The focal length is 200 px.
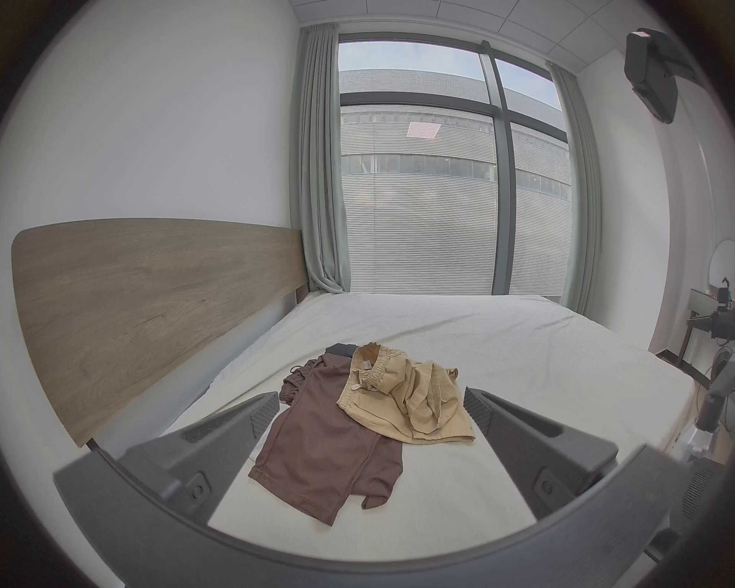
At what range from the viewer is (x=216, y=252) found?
58.1 cm

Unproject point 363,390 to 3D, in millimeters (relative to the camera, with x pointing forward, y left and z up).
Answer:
(440, 9, -227)

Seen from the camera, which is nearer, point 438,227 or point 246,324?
point 246,324

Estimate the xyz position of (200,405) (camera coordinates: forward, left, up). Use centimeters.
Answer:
(37.9, 43.8, -29.0)

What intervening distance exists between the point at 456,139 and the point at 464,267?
1088 mm

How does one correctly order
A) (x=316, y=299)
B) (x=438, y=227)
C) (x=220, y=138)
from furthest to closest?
(x=438, y=227) > (x=316, y=299) > (x=220, y=138)

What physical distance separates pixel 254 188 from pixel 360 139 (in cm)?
98.3

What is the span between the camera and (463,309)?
44.18 inches

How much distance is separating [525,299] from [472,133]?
1.45m

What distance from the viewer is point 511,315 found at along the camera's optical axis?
99.7 cm

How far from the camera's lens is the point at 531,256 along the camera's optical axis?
1395 millimetres

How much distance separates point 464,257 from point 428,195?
583 millimetres

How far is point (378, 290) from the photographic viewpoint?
5.329 ft

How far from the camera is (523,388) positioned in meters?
0.46

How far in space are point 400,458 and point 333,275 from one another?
1.27 metres

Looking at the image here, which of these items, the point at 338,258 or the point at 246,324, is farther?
the point at 338,258

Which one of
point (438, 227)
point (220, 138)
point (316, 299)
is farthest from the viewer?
point (438, 227)

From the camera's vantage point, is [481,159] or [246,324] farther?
[481,159]

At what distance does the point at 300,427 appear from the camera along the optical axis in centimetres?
32.5

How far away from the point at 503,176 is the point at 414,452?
6.285 ft

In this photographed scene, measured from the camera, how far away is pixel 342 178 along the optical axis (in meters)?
1.41

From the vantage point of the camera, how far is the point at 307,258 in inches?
52.65

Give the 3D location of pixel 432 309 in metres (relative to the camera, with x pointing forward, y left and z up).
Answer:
(1.137, -0.386, -0.089)
